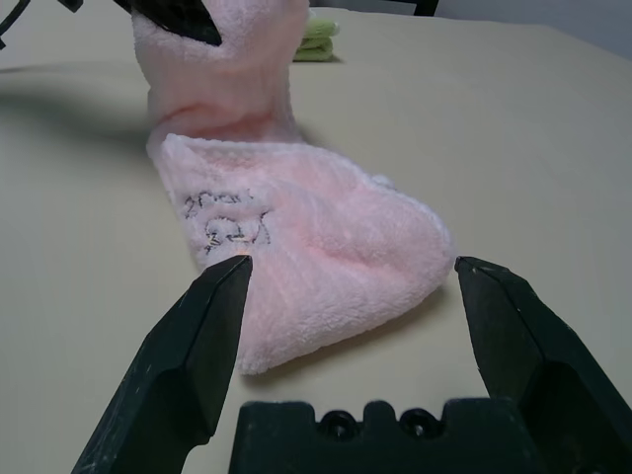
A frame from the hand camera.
What's the camera's distance to pixel (x=120, y=379)?
~15.4 centimeters.
What distance separates pixel (x=513, y=169) from pixel (x=547, y=364)?
~32.6 centimeters.
How far is pixel (x=224, y=346) located from pixel (x=76, y=436)?
~8.3 centimeters.
Pixel (x=120, y=379) is how far from pixel (x=262, y=216)?
~10.6 centimeters.
the depth at pixel (x=262, y=216)?
~21.8 centimeters.
So how far away from us is pixel (x=224, y=346) in this picture?
~10.0 centimeters.
